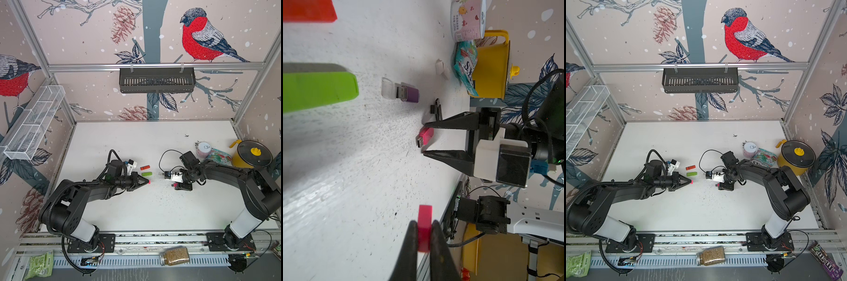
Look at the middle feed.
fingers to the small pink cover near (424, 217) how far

0.6 centimetres.

